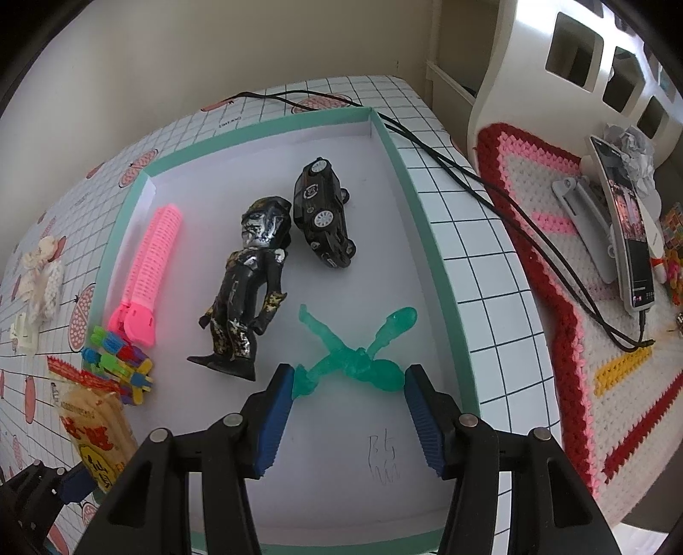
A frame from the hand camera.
Calculate the distance from the spot at pixel (203,353) to the black toy car at (325,218). [inches]
4.0 in.

Which one is more distant from the lens: the spot at pixel (234,154) or the pink ribbed toy at (154,265)?
The spot at pixel (234,154).

Determine whether the black toy car at (325,218) is positioned at a distance of less than 3 in from the camera.
Nope.

In three-dimensional space, how far apart are the pink ribbed toy at (154,265) and the spot at pixel (505,454)? [inches]
8.3 in.

Does the spot at pixel (302,238) lie beyond 8.5 in of the camera?
Nope.

Estimate how far from the lens the spot at pixel (505,454) is. [inches]
2.4 in.

